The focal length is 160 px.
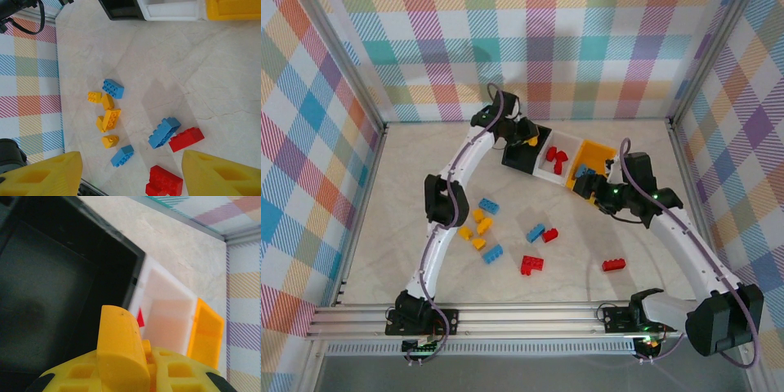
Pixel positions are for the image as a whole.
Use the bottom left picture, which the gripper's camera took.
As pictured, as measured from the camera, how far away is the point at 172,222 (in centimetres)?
33.4

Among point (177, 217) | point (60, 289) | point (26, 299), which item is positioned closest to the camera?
point (26, 299)

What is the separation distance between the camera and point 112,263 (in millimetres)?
188

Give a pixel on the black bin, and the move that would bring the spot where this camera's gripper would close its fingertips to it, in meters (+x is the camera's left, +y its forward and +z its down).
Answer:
(61, 290), offset (0.079, 0.095, -0.040)

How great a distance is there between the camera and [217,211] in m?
0.371

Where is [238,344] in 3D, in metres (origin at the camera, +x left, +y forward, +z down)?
(-0.393, 0.564, 0.177)

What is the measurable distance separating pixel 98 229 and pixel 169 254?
0.219 metres

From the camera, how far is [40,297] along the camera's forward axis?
0.174 meters

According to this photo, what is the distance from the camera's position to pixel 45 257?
0.576 ft

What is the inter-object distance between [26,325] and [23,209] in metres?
0.109

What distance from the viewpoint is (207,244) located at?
435 mm

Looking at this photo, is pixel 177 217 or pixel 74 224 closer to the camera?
pixel 74 224

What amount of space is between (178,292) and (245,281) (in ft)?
1.524

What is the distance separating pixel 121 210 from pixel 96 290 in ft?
0.461

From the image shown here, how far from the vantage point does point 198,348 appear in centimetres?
31.8

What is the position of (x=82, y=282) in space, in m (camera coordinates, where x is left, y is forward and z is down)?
(0.058, 0.203, -0.015)

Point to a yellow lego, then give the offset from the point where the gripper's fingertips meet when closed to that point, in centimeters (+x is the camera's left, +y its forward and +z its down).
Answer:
[119,349], offset (0.4, -3.6, -1.6)

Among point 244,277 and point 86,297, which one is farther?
point 244,277

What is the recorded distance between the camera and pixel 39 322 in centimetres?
17.2
